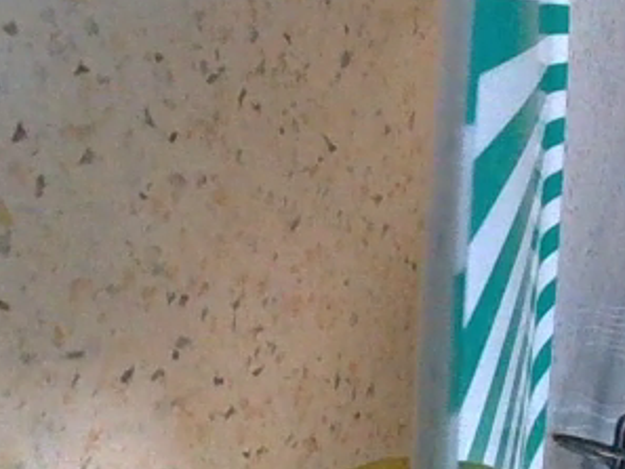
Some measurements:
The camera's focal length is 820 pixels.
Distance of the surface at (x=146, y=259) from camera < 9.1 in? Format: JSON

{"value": true}

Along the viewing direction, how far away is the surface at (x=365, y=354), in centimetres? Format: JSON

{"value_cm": 17.5}

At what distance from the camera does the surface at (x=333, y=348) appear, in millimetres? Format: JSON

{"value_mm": 163}

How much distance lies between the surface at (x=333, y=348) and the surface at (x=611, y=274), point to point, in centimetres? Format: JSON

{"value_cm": 30.0}

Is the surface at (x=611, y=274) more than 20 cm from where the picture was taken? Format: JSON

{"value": true}

